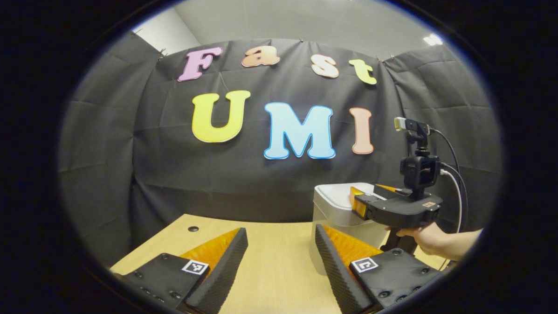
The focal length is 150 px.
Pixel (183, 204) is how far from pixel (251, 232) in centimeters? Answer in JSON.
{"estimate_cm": 49.5}
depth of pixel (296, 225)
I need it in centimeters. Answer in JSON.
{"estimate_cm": 75.6}
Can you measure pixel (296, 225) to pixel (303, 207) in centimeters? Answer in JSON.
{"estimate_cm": 12.1}
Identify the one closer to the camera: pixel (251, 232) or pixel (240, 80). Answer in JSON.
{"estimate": "pixel (251, 232)"}
